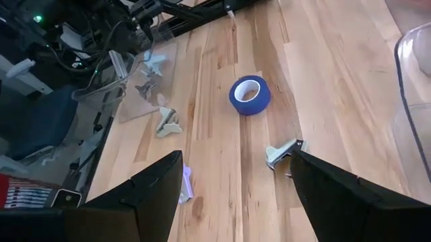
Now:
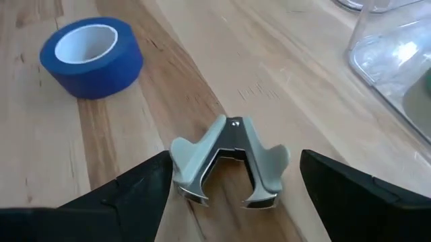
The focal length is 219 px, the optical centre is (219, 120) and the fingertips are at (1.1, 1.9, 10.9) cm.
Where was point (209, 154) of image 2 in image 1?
[281, 154]
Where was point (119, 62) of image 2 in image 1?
[258, 102]
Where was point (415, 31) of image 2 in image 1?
out of view
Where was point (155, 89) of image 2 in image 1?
[273, 116]
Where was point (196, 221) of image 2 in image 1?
[275, 178]
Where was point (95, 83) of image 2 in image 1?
[247, 110]
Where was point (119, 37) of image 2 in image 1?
[260, 88]
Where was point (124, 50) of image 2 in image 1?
[262, 97]
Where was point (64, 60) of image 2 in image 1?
[237, 99]
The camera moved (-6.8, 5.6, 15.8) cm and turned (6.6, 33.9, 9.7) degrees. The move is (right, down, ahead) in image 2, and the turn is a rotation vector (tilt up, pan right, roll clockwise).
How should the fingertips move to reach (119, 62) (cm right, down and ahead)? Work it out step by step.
In image 1: (258, 102)
Lens distortion: small
Without the rotation = (258, 102) rotated by (-6.6, -33.9, -9.7) degrees = (121, 133)
Parallax in y = 133 − 62 = 71 px
Pixels from centre = 133 − 120 = 13 px
Depth = (focal length × move down − pixels from centre × move ahead) ÷ parallax = (219 × 5.6 − 13 × 15.8) ÷ 71 = (1226.4 − 205.4) ÷ 71 = 1021 ÷ 71 = 14.4 cm
Right of the camera = (x − centre x) × depth ÷ focal length = (119 − 219) × 14.4 ÷ 219 = -6.6 cm
Down from the camera = (y − centre y) × depth ÷ focal length = (62 − 120) × 14.4 ÷ 219 = -3.8 cm
Offset = (right, down, depth) − fingertips = (-6.6, -3.8, 14.4) − (1.1, 1.9, 10.9) = (-7.7, -5.7, 3.5) cm
Between the fingers? no
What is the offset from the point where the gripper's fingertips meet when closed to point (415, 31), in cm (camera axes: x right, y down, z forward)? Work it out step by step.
In image 1: out of view, so can't triangulate
Depth ≈ 18.0 cm
Right of the camera ≈ 16.3 cm
Down from the camera ≈ -7.5 cm
Offset = (right, down, depth) − fingertips = (16.3, -7.5, 18.0) − (1.1, 1.9, 10.9) = (15.2, -9.4, 7.1) cm
Between the fingers? no
